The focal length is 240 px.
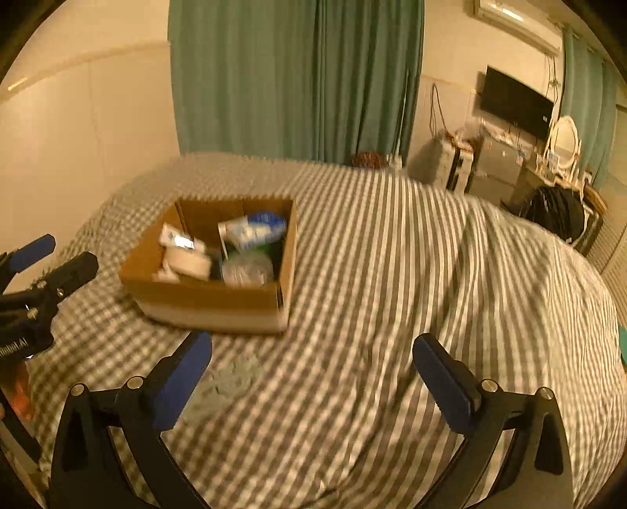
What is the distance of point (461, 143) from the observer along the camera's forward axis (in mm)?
1364

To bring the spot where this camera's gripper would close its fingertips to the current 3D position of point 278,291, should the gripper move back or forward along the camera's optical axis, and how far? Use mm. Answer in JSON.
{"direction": "forward", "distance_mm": 106}

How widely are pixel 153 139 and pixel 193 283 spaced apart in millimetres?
708

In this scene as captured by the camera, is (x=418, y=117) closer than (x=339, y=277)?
No

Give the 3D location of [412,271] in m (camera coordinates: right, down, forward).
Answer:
(0.164, 0.014, 0.376)

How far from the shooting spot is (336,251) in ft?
1.35

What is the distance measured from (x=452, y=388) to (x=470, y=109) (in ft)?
7.30

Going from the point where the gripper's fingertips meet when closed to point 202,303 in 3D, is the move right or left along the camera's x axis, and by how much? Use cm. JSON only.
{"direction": "left", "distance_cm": 12.2}

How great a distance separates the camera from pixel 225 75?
817mm

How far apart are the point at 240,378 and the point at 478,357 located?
0.27m

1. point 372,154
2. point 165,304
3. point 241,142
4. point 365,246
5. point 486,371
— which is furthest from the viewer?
point 372,154

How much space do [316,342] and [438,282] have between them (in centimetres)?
20.8

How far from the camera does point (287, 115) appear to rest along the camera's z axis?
58.79 inches

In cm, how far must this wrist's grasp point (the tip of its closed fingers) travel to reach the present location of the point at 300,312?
20.2

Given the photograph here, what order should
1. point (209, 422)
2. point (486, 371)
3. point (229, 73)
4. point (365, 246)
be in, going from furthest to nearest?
point (229, 73) → point (365, 246) → point (209, 422) → point (486, 371)

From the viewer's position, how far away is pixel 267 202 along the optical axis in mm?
359

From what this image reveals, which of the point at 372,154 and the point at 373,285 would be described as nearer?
the point at 373,285

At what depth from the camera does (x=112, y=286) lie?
0.30 metres

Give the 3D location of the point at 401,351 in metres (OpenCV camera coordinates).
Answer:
(0.108, 0.109, 0.270)

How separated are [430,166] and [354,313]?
1.89 meters

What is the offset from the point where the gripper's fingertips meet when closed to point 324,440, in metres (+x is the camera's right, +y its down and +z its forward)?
(0.010, 0.144, 0.068)

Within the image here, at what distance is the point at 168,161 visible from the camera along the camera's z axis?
0.61m

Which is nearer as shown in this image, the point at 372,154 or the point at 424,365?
the point at 424,365

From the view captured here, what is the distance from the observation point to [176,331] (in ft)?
0.95

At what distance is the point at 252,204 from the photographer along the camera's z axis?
362 mm

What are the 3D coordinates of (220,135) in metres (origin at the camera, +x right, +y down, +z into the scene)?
(-0.446, -0.614, 0.986)

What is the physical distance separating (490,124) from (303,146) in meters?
1.67
